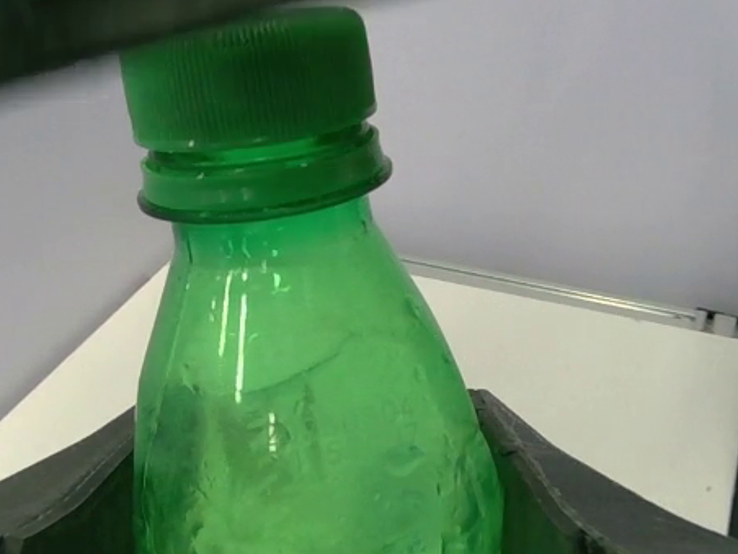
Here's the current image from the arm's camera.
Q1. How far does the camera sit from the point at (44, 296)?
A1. The camera is 77.9 cm from the point at (44, 296).

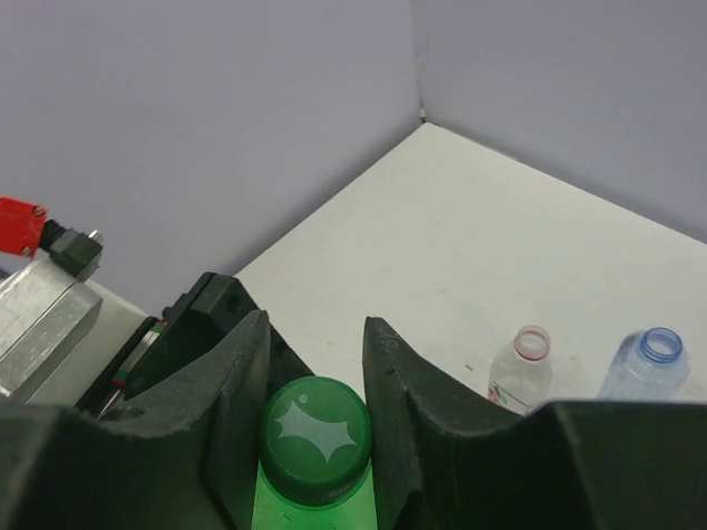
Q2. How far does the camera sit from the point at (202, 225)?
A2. The camera is 72.2 cm from the point at (202, 225).

